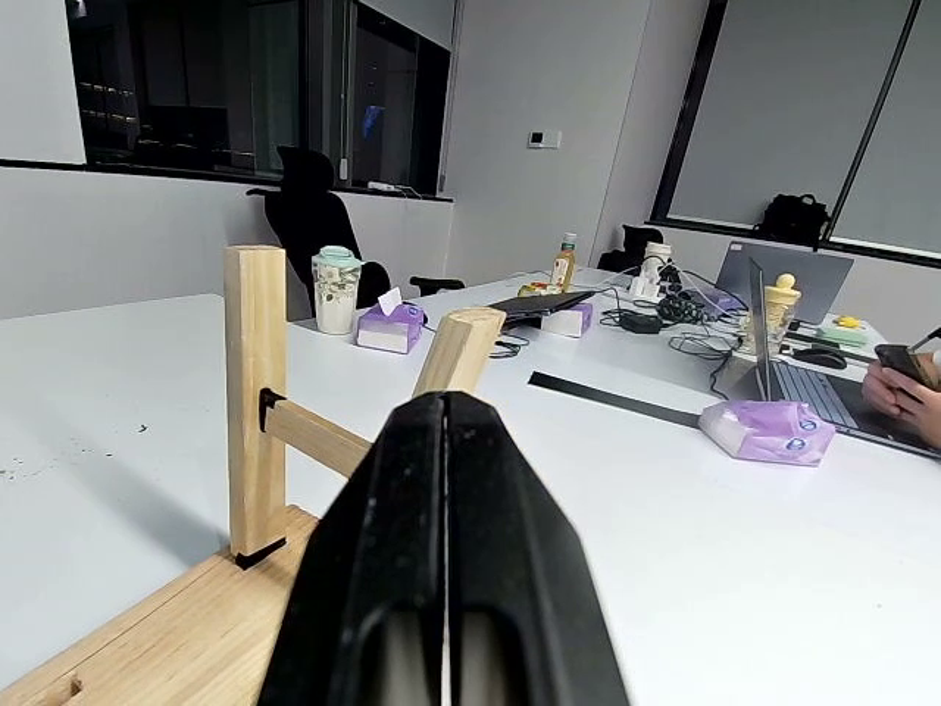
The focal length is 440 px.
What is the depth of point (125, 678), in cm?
23.4
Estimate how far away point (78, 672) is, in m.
0.232
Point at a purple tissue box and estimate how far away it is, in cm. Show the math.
Location: (397, 331)
Edges: (359, 322), (420, 331)
Size in pixels = √((420 - 359)² + (331 - 322)²) = 62 px
Actual size ≈ 10.4 cm
Distance = focal length · actual size / size in pixels = 440 · 10.4 / 62 = 73.8 cm
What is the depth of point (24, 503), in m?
0.358
